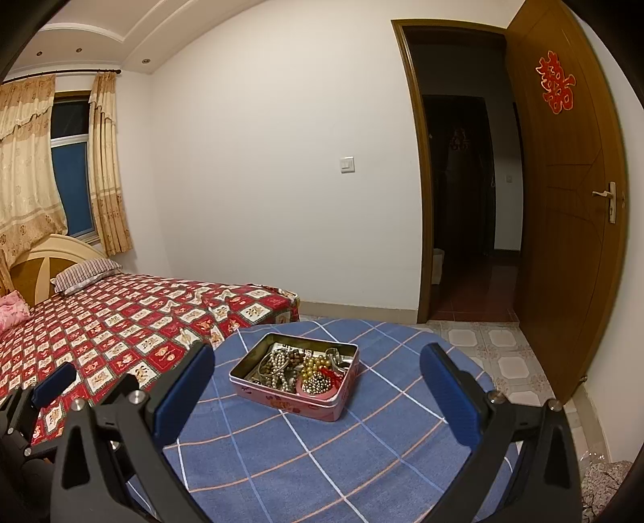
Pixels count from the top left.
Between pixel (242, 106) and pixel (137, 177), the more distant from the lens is pixel (137, 177).
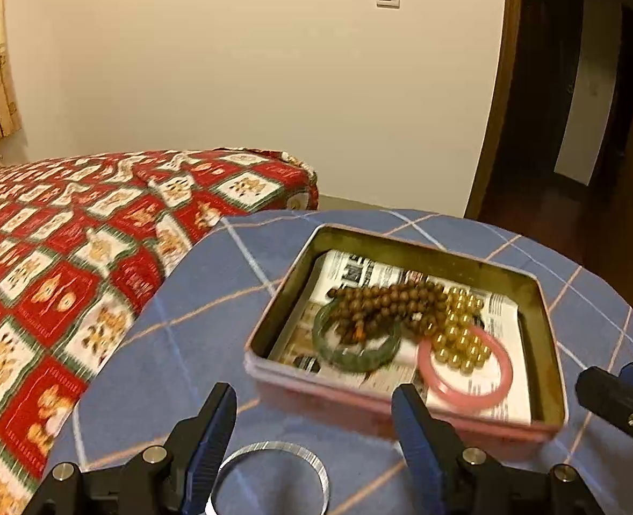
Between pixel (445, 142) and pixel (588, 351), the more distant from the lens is pixel (445, 142).
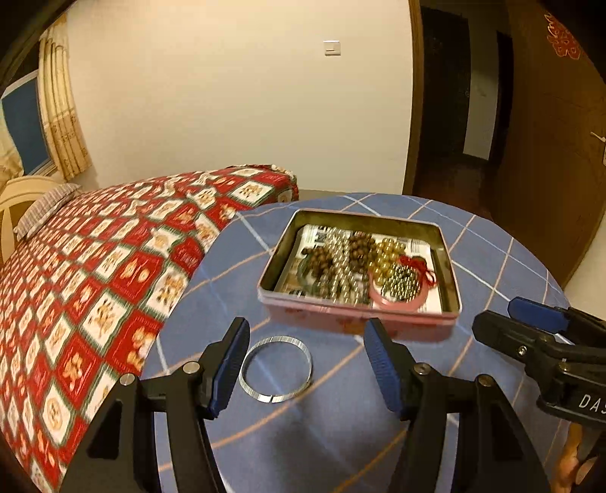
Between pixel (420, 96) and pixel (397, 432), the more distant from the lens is pixel (420, 96).
